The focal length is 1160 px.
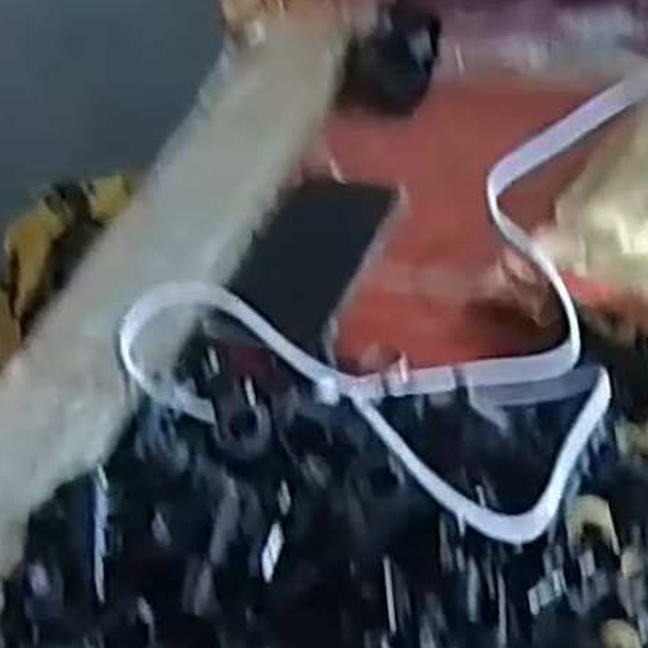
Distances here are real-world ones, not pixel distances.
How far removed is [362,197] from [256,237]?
7.9 cm

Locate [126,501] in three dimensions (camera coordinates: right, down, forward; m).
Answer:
(-0.086, 0.078, 0.507)

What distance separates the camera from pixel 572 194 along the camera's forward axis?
72.1 centimetres

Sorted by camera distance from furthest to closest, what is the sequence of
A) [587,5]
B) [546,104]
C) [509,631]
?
[587,5]
[546,104]
[509,631]

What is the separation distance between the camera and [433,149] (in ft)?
2.70

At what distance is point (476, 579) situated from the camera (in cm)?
47.0

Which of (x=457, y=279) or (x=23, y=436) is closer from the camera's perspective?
(x=23, y=436)

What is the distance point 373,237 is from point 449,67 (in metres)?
0.22

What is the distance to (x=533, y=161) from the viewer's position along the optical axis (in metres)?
0.70

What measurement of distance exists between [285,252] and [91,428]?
0.659ft

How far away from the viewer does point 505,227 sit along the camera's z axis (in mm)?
667

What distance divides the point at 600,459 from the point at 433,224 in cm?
26.1

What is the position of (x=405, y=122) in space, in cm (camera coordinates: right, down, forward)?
(5.9, -14.5, 84.1)

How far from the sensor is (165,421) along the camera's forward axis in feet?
1.94

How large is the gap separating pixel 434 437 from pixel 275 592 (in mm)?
99

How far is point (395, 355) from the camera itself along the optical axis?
0.65m

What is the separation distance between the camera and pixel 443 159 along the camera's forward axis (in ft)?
2.67

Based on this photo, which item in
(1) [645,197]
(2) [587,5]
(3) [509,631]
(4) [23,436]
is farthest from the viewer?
(2) [587,5]

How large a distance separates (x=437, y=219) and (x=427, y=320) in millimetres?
107

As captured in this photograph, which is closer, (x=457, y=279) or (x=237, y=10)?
(x=457, y=279)

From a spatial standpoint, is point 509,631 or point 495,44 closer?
point 509,631

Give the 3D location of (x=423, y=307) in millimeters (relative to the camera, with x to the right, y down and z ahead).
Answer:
(59, -10, 685)

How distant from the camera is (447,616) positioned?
17.94 inches
